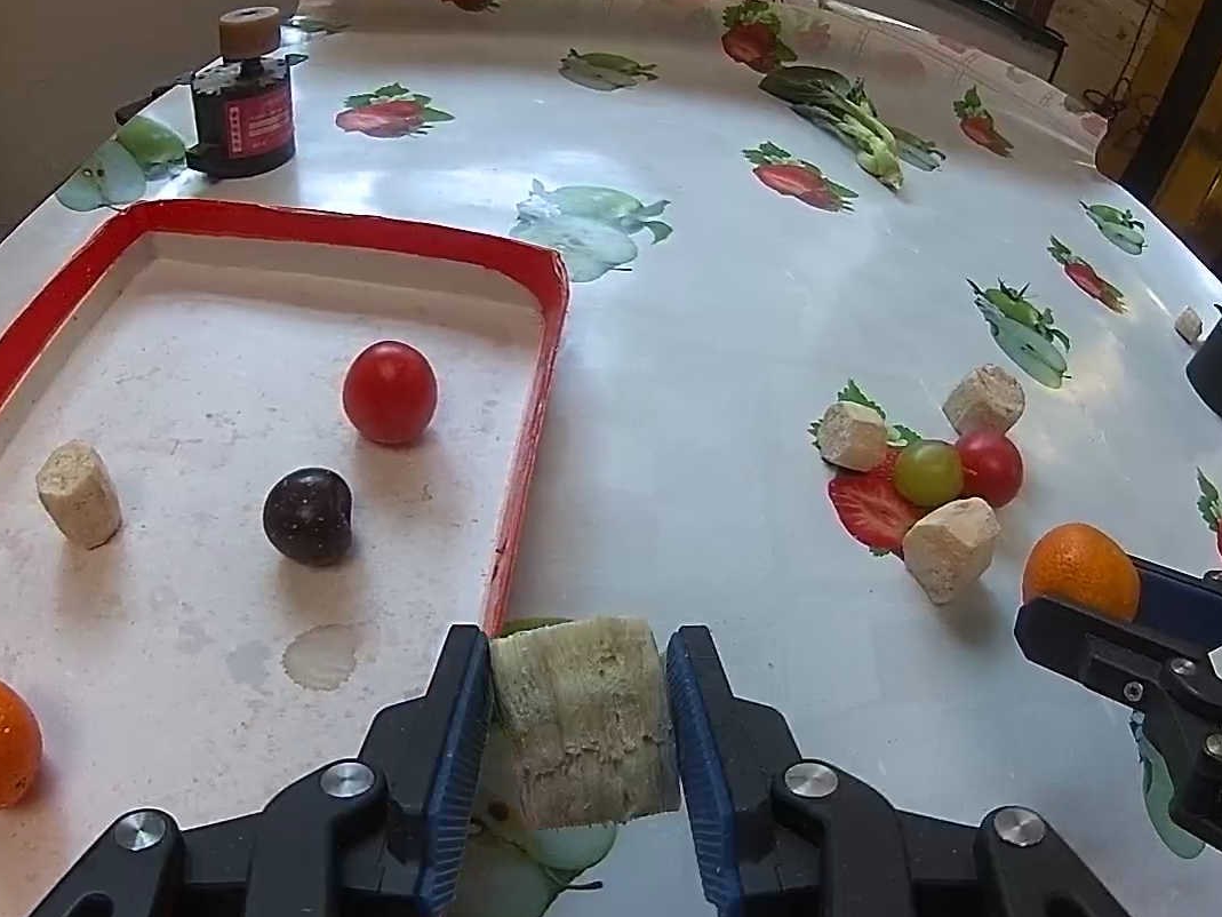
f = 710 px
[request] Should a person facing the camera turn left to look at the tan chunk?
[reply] no
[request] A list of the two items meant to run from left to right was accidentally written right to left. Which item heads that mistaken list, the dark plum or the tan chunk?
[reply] the dark plum
